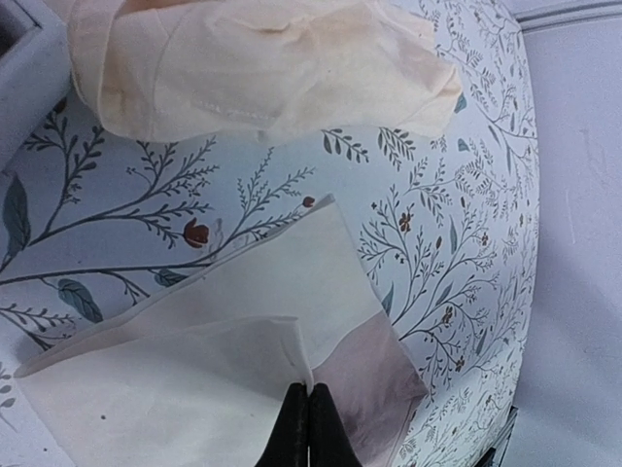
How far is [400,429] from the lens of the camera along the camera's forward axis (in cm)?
23.5

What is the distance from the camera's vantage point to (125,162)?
11.1 cm

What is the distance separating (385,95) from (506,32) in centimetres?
37.9

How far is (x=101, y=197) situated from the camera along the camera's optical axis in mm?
107

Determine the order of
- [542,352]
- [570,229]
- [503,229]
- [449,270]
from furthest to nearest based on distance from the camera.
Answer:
[542,352]
[570,229]
[503,229]
[449,270]

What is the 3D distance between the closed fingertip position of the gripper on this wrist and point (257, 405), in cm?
7.3

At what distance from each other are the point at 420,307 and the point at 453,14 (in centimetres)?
27.0

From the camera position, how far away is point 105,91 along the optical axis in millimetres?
88

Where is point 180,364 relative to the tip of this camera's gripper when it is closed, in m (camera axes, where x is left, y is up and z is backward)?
(0.055, -0.006, -0.034)

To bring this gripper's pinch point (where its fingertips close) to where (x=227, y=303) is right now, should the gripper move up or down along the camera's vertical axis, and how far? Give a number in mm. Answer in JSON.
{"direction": "up", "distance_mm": 19}

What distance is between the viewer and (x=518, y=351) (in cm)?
42.9

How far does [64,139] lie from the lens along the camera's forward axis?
0.096 m

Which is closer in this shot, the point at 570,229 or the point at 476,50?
the point at 476,50

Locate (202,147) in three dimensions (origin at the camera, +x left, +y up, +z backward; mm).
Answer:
(43, 34, -130)

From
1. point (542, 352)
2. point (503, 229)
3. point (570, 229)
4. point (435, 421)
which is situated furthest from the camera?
point (542, 352)

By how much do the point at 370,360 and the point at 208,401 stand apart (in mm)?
107

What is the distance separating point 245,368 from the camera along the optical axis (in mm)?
148

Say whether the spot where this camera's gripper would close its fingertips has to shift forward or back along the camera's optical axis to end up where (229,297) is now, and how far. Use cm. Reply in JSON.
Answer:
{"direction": "forward", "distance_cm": 4.8}

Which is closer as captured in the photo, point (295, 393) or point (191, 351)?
point (295, 393)

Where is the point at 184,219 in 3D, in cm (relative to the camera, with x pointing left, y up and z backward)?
(5.0, 0.4, -12.7)

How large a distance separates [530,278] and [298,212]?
433mm

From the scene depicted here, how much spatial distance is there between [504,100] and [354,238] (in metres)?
0.295

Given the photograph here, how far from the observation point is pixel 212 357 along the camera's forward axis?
0.452 ft

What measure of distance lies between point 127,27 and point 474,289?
323mm

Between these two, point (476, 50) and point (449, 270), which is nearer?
point (449, 270)

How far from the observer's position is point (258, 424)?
15.0 centimetres

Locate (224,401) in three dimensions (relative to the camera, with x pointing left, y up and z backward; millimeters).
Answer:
(40, -82, -141)
